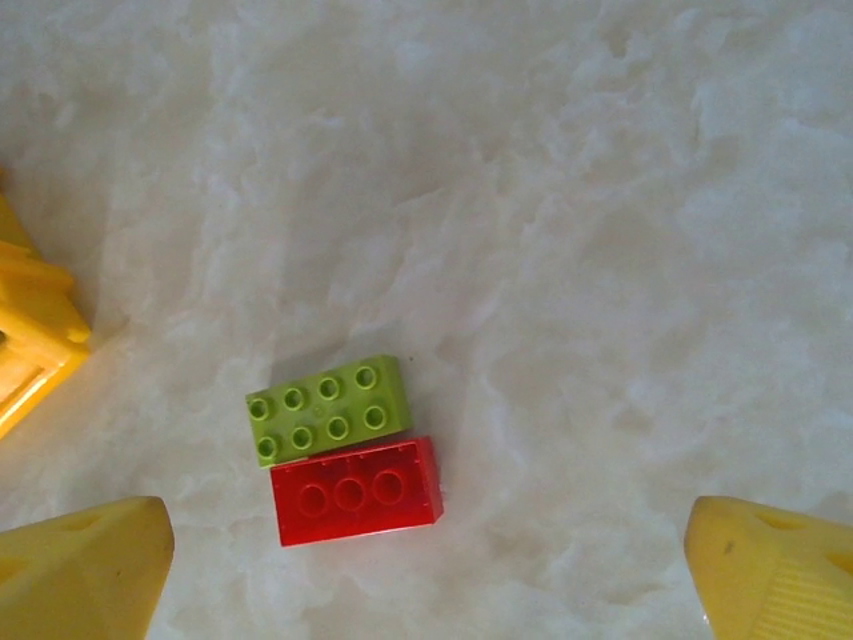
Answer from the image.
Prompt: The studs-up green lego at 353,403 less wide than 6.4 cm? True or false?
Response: true

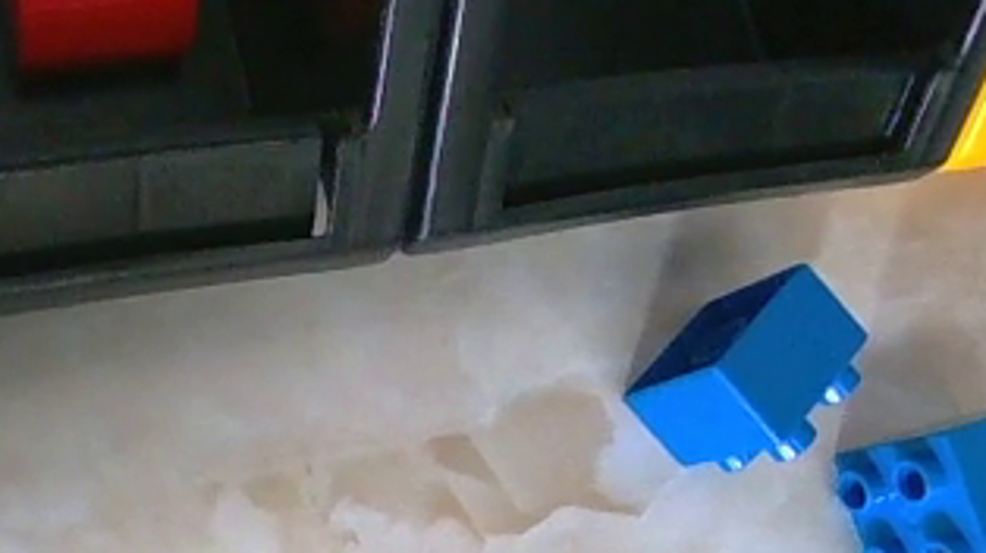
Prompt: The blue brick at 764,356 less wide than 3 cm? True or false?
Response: false

